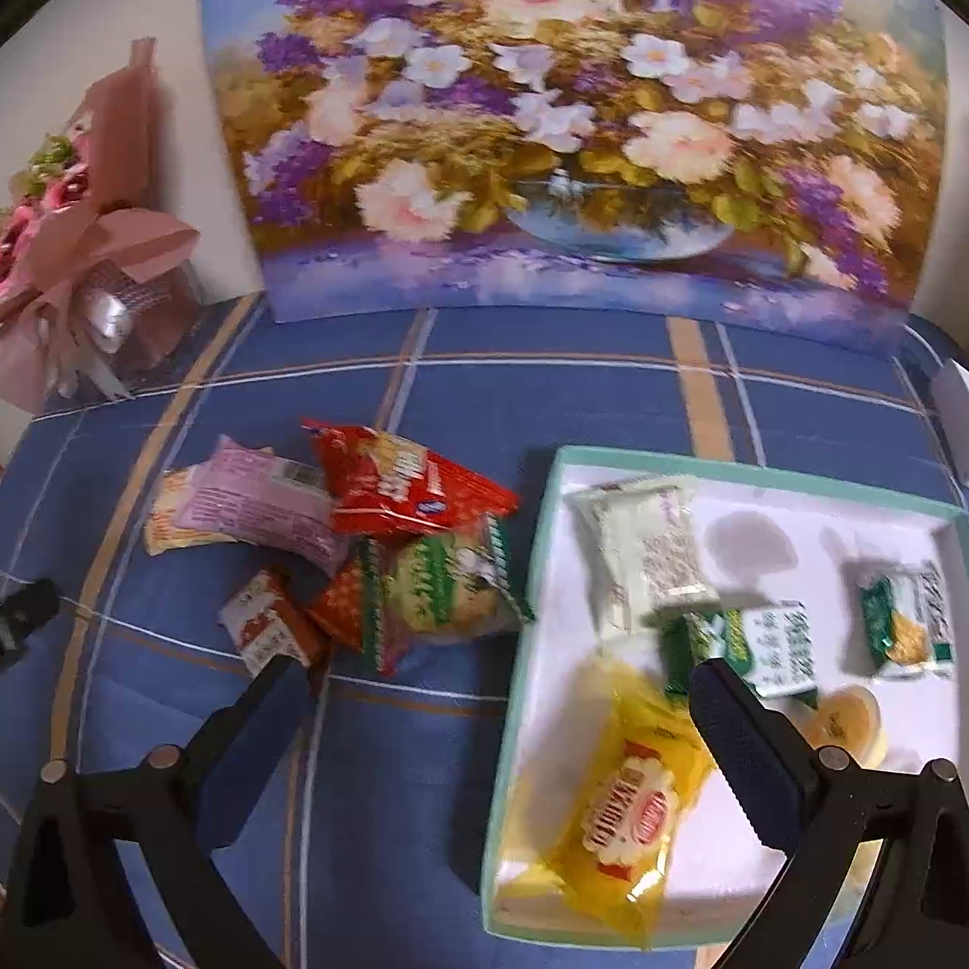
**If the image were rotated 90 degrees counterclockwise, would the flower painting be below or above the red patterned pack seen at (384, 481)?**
Above

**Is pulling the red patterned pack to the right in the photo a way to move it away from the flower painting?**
No

